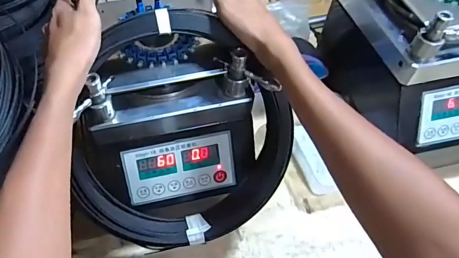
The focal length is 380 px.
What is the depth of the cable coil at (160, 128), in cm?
49.0
